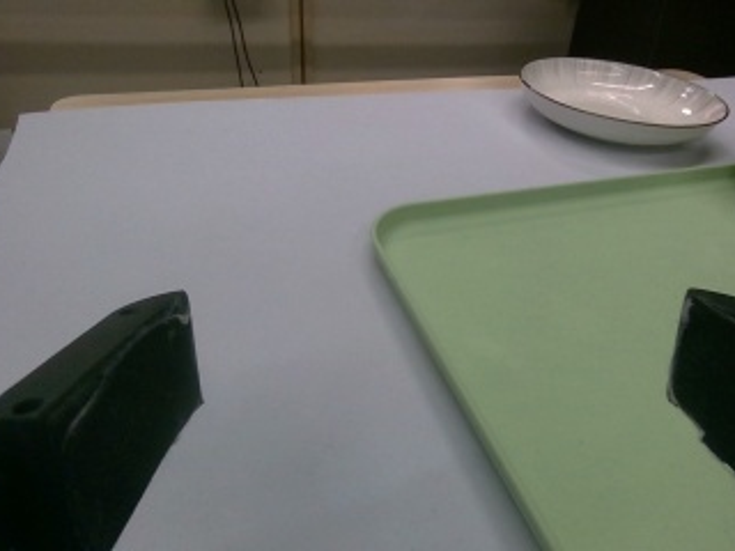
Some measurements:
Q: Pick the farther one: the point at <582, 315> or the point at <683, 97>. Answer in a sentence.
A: I'd go with the point at <683, 97>.
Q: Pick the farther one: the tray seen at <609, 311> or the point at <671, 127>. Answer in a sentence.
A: I'd go with the point at <671, 127>.
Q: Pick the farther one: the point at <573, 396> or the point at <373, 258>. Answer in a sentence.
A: I'd go with the point at <373, 258>.
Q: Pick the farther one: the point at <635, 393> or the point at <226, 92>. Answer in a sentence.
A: I'd go with the point at <226, 92>.
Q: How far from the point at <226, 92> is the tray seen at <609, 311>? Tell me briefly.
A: Close to 44.1 cm.
